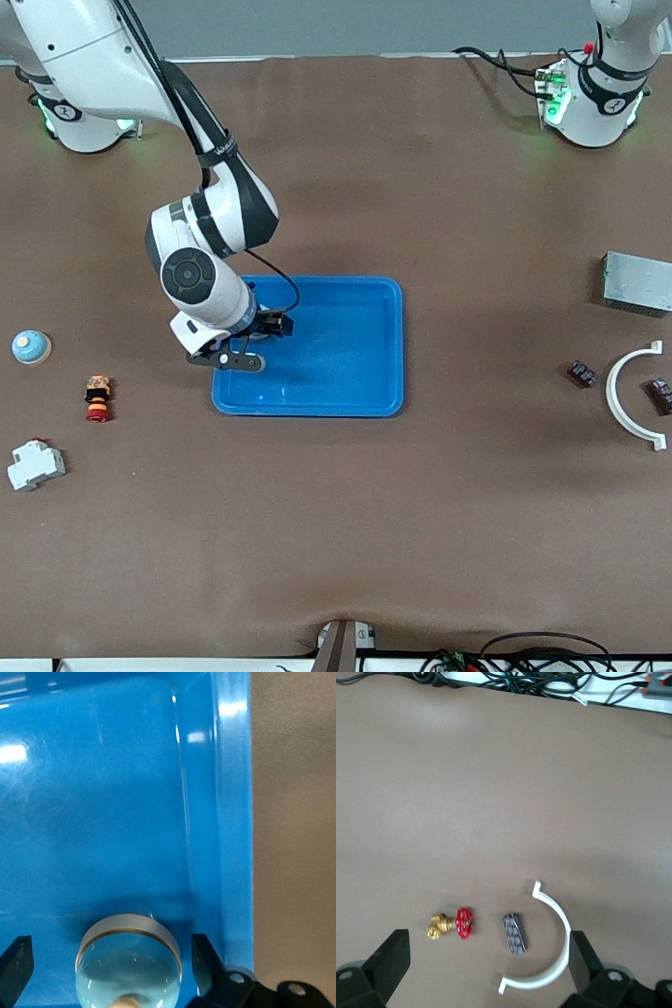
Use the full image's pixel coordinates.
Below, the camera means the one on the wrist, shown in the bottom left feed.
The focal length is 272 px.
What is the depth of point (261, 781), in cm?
13.7
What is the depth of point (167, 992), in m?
0.139
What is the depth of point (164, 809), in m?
0.142
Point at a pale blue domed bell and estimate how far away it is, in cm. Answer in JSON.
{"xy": [128, 962], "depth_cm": 13.7}
